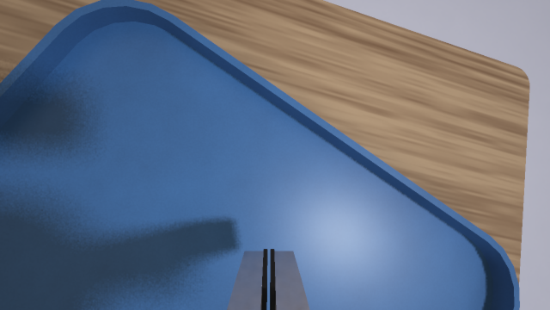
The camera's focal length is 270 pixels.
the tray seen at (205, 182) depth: 12.4 cm
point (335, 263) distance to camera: 13.1 cm
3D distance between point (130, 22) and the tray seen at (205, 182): 8.3 cm
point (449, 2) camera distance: 16.9 cm
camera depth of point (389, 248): 13.8 cm
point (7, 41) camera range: 11.7 cm
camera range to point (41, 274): 10.7 cm
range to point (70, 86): 11.7 cm
